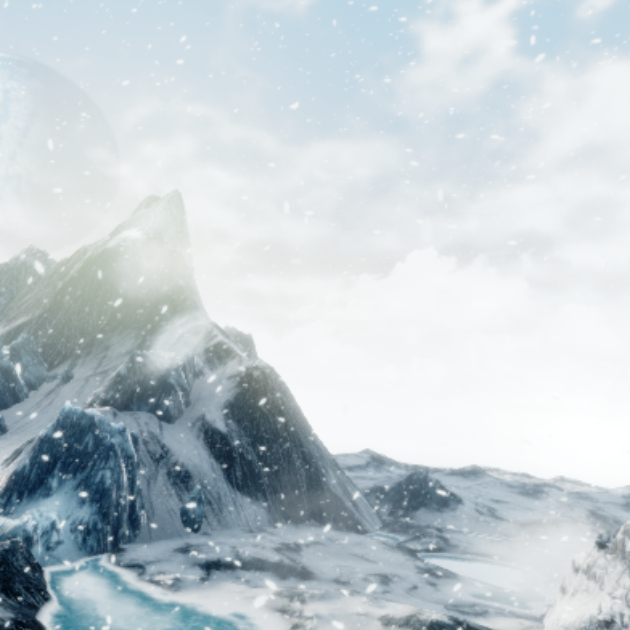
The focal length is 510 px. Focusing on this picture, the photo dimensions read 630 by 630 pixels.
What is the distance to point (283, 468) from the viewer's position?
3456cm

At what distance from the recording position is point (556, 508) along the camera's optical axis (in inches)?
2111

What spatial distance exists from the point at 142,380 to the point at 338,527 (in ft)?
52.1

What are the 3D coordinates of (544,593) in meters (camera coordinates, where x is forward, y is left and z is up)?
(25.17, -9.96, -12.34)

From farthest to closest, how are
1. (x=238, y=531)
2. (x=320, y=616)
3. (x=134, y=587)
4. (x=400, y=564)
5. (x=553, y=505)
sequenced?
1. (x=553, y=505)
2. (x=238, y=531)
3. (x=400, y=564)
4. (x=134, y=587)
5. (x=320, y=616)

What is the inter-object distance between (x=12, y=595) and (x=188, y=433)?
18.2 meters

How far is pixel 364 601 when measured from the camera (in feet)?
61.4

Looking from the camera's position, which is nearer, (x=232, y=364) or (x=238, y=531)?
(x=238, y=531)

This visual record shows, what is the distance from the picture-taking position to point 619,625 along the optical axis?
54.6ft

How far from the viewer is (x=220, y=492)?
98.0 ft

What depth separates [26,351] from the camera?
1628 inches

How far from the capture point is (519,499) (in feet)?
198

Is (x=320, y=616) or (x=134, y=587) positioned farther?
(x=134, y=587)

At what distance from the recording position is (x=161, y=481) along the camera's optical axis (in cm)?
2878

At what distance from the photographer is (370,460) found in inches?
2821

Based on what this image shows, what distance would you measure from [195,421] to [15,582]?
18.7 metres

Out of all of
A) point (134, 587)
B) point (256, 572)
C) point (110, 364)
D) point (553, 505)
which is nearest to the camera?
point (134, 587)

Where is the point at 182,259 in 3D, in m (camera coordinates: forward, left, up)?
(55.00, 14.86, 6.13)

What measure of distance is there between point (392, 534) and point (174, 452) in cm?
1565

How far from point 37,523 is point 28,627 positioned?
8749mm

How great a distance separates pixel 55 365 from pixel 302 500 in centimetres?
2438

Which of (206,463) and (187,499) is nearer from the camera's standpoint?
(187,499)

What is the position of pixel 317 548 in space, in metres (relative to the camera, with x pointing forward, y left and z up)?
(26.92, 0.10, -11.67)
